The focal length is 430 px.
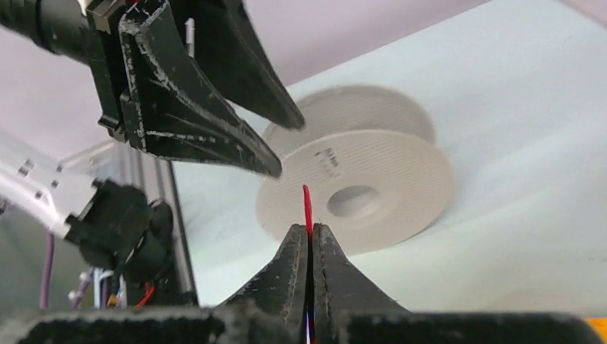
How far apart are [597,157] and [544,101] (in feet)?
0.366

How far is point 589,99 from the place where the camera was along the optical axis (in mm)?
566

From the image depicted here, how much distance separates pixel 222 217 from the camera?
0.596 metres

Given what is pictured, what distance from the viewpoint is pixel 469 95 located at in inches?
24.60

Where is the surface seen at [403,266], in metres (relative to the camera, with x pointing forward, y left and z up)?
(0.480, -0.114, -0.108)

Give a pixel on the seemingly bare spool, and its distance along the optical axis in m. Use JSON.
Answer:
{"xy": [394, 173], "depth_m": 0.397}

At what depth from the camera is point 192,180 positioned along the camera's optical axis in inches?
25.89

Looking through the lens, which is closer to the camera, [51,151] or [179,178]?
[179,178]

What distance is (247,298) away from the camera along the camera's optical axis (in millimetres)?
79

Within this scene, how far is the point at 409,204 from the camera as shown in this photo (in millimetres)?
437

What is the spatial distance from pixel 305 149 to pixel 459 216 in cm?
24.2

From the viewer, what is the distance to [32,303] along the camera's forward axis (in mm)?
581

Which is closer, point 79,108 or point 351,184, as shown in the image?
point 351,184

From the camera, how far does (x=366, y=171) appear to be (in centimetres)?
39.1

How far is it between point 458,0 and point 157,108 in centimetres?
74.9

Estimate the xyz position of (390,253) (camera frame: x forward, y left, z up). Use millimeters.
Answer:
(495, -102, -95)

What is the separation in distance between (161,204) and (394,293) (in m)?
0.356

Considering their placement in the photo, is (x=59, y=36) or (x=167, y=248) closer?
(x=59, y=36)
